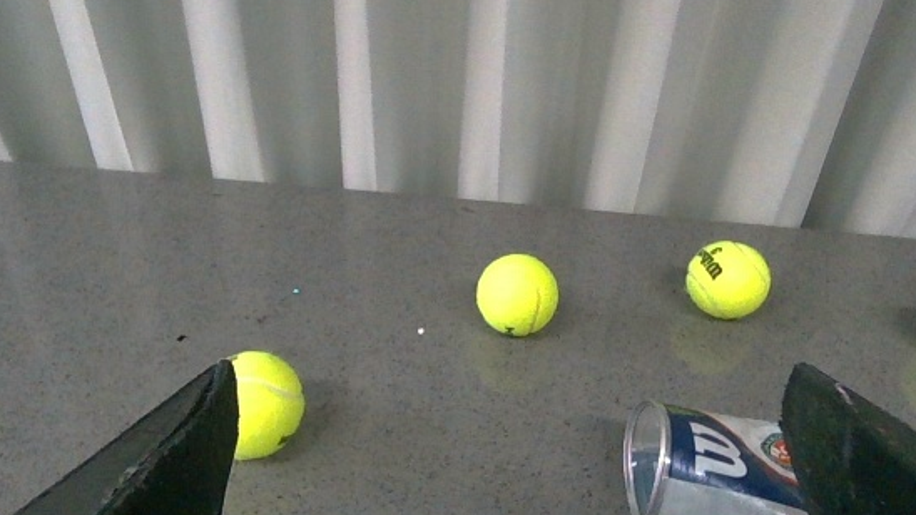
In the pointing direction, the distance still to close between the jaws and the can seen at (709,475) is 17.3 centimetres.
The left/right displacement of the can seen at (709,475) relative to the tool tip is 13.5 centimetres right.
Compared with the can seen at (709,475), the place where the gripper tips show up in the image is higher.
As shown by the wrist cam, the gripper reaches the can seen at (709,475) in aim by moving down.
